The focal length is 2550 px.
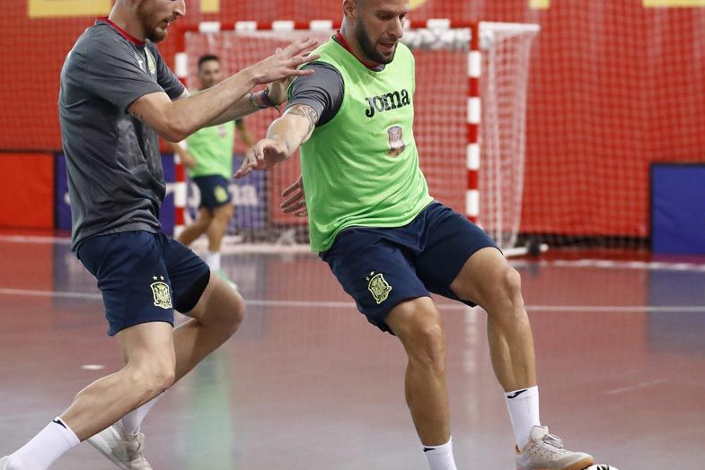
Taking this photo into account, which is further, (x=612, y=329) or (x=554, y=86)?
(x=554, y=86)

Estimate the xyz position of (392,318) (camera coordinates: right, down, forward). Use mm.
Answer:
(145, 301, 9145)

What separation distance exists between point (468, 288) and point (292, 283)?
1384cm

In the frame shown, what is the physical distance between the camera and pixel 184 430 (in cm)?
1204

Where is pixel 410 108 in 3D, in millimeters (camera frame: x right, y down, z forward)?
(229, -498, 10010)

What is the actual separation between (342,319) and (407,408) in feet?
19.8

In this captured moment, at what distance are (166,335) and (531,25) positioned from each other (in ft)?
66.2

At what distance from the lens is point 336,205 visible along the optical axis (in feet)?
31.7

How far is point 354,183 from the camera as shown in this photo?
31.6ft

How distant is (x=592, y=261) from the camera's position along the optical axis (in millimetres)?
27597

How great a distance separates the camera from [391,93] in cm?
978

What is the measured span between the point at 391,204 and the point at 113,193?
1.11 m

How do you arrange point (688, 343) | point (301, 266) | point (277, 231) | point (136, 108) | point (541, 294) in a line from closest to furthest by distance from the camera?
point (136, 108) → point (688, 343) → point (541, 294) → point (301, 266) → point (277, 231)

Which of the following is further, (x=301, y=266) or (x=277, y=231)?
(x=277, y=231)

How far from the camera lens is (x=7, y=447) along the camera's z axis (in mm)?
11374

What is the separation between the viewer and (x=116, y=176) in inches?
360

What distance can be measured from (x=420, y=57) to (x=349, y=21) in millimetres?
21369

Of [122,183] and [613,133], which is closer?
[122,183]

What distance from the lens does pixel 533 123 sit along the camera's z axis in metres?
30.7

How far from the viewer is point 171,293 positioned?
939 cm

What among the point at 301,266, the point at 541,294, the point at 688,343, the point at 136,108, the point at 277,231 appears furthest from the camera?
the point at 277,231

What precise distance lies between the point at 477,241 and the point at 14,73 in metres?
27.2

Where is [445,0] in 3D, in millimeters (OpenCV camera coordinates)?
(1139, -2864, 31174)
